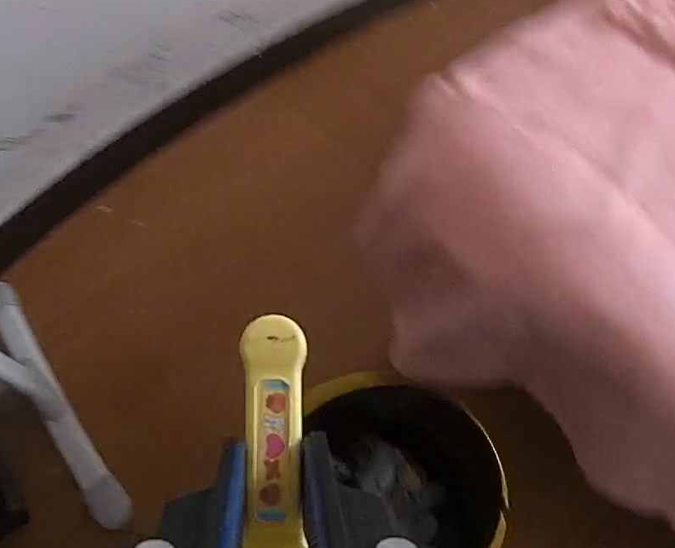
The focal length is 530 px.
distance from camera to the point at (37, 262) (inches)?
about 35.3 inches
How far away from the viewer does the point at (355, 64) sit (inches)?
about 43.8 inches
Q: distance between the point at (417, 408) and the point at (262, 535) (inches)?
about 18.1 inches
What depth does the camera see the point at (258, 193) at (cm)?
about 94.4 centimeters
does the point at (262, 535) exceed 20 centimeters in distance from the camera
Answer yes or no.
no
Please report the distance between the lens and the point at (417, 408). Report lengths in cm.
about 55.0 centimeters
